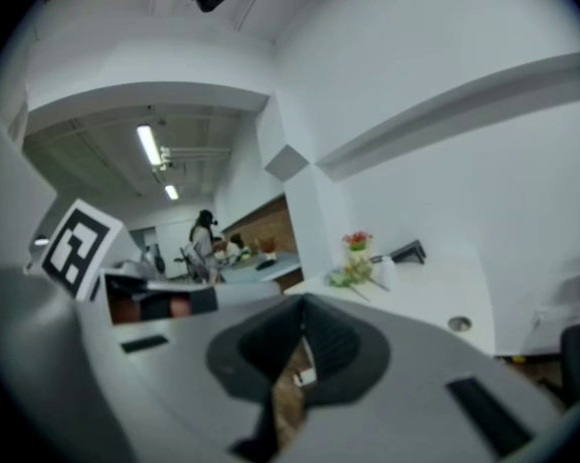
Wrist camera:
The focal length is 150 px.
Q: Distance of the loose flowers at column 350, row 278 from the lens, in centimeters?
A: 64.6cm.
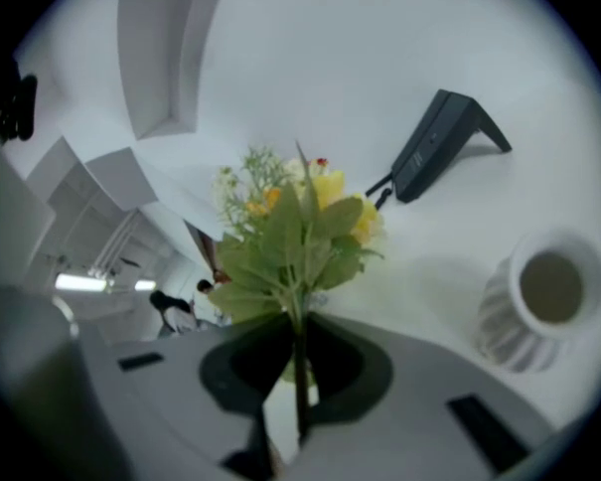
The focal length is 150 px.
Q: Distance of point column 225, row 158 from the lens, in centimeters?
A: 44.2cm.
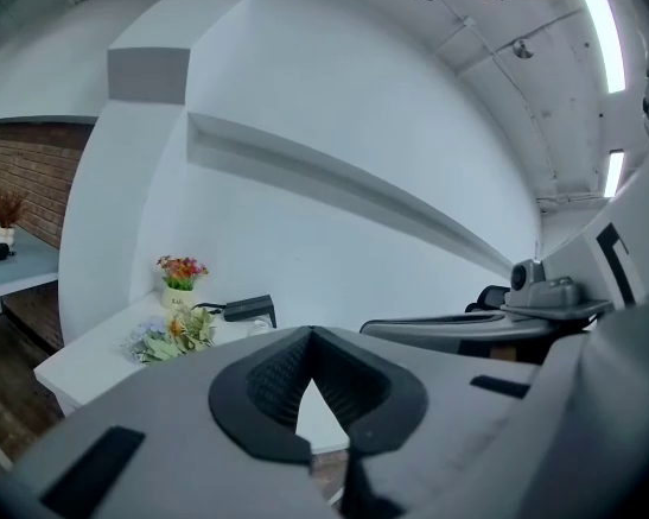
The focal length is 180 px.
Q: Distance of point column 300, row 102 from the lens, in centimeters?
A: 57.2cm.
